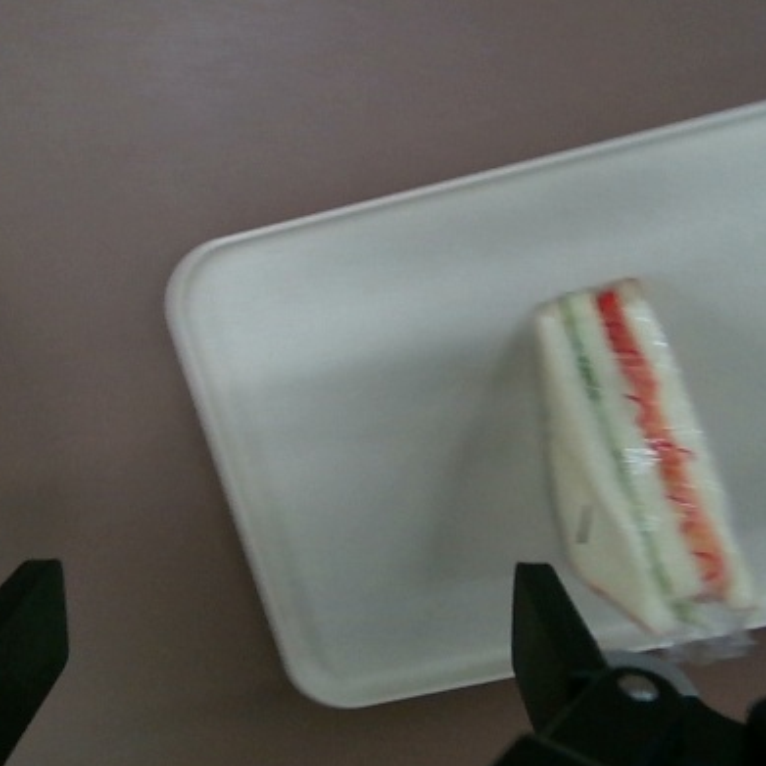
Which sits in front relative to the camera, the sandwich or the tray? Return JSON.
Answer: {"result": "sandwich"}
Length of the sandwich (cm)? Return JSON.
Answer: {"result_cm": 15.1}
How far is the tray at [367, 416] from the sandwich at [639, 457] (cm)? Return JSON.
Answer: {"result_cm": 12.8}
